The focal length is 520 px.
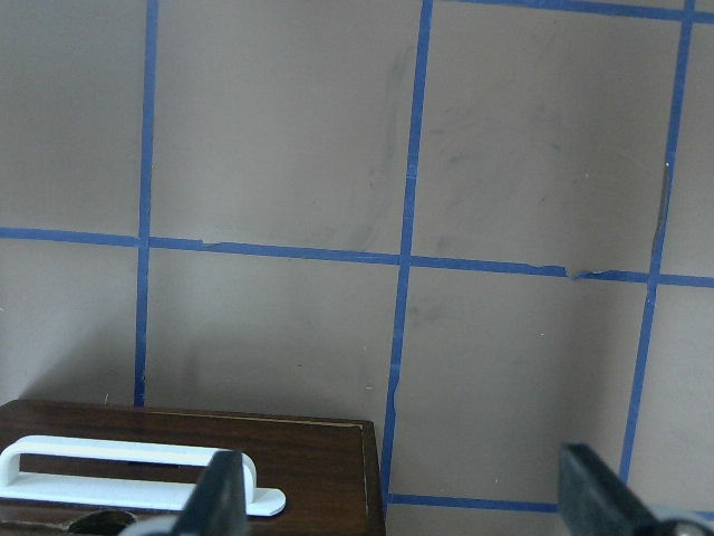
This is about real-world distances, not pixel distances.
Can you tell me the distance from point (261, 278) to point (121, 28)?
25.7 centimetres

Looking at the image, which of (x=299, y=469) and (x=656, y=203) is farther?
(x=656, y=203)

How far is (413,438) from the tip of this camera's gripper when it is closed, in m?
0.368

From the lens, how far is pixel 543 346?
1.640ft

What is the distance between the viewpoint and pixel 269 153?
1.558 ft

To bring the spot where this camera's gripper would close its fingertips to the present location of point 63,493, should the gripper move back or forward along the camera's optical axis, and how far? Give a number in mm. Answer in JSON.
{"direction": "forward", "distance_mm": 180}

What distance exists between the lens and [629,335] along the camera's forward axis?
50.0cm

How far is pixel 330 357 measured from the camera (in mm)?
498

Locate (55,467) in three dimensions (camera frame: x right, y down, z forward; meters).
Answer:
(-0.228, 0.150, 0.379)

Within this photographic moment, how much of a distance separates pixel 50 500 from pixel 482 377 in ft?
1.197

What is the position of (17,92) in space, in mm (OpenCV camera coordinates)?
(-314, -157, 465)

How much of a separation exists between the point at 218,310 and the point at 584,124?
384 millimetres

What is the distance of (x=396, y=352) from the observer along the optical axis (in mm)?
498

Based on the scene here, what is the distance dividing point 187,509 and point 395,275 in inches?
15.20

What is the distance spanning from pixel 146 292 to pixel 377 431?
0.259 meters

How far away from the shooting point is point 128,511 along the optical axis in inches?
13.21

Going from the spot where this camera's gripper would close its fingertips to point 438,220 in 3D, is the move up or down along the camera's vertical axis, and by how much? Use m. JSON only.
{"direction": "up", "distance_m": 0.102}

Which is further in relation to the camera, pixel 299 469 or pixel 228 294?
pixel 228 294

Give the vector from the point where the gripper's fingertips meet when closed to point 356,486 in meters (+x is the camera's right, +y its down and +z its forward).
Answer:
(-0.016, 0.104, 0.223)

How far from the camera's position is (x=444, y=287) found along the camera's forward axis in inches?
19.36

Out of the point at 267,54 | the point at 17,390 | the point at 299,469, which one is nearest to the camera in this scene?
the point at 299,469

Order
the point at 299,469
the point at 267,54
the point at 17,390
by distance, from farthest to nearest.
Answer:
the point at 17,390 → the point at 267,54 → the point at 299,469

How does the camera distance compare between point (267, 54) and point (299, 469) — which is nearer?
point (299, 469)

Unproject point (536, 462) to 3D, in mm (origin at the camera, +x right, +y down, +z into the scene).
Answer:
(172, 197, 513)

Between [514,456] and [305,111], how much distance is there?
1.281ft

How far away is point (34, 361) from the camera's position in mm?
494

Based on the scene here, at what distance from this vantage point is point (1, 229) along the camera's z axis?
0.479 m
